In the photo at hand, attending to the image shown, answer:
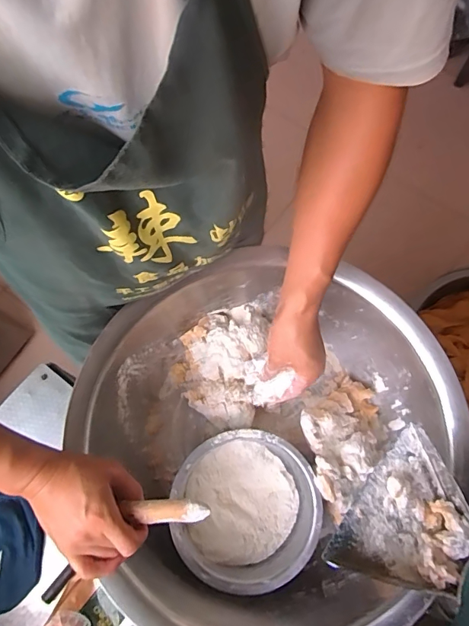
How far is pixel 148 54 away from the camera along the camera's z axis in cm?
23.8

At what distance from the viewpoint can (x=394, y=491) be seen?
17.43 inches

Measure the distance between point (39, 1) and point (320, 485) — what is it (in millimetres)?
535

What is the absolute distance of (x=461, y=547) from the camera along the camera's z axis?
0.430 meters

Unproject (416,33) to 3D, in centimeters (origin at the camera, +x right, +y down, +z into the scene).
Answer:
(12.6, -19.4, 30.0)

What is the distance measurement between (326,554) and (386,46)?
0.443 meters

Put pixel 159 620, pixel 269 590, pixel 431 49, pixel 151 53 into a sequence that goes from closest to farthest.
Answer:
pixel 151 53 → pixel 431 49 → pixel 159 620 → pixel 269 590

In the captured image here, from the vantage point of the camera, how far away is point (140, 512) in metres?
0.439

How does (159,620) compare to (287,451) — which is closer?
(159,620)

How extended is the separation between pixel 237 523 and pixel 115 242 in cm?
43.2

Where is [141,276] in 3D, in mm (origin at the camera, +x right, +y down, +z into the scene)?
(-89, -35, 415)

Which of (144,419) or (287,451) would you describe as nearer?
(287,451)

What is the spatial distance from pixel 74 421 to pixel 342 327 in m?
0.376

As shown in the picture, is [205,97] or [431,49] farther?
[431,49]

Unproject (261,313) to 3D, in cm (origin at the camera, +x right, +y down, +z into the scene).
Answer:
(4.1, 0.1, 65.3)

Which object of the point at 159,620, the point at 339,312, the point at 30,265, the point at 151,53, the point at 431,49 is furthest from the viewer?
the point at 339,312

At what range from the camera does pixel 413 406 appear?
57.7 centimetres

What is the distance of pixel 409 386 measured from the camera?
0.573 metres

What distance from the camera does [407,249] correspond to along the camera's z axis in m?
1.524

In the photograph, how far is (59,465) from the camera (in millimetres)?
435

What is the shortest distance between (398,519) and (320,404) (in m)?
0.188

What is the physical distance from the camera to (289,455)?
22.30 inches

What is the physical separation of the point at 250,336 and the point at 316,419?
0.141 metres
